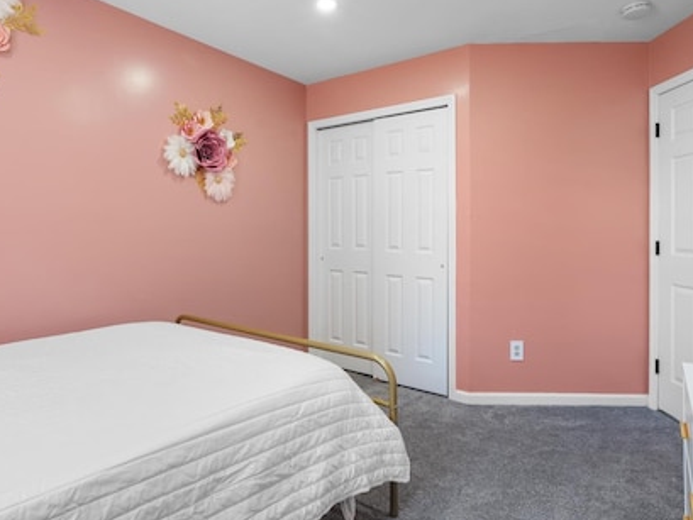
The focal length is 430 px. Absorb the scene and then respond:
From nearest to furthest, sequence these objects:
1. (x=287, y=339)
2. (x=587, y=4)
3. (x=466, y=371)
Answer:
(x=287, y=339) < (x=587, y=4) < (x=466, y=371)

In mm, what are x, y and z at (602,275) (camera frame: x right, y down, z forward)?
(1590, 83, 2784)

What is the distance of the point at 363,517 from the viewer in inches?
69.9

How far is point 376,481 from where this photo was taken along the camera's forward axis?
1498mm

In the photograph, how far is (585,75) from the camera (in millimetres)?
2698

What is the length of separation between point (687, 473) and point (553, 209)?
6.05 ft

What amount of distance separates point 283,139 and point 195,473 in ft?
8.74

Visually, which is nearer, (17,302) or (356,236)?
(17,302)

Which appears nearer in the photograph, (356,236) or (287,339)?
(287,339)

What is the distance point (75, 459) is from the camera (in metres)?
0.92

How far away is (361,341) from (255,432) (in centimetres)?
228

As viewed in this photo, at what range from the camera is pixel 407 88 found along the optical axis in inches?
118

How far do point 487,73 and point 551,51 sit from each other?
1.36 feet

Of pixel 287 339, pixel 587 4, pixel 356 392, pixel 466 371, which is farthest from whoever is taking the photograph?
pixel 466 371

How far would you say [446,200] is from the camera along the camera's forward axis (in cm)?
292

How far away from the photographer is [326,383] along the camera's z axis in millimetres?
1446

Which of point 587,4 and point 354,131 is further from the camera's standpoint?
point 354,131

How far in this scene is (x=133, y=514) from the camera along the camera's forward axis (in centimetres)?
94

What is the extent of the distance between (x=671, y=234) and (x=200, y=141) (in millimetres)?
2869

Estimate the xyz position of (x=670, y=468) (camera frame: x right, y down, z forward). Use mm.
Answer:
(1494, 956, 2147)

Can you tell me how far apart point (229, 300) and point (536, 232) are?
2.05 meters

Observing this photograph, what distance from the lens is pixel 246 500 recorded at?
1.15 meters

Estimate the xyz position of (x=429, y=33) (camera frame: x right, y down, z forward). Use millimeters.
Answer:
(498, -1383, 2552)
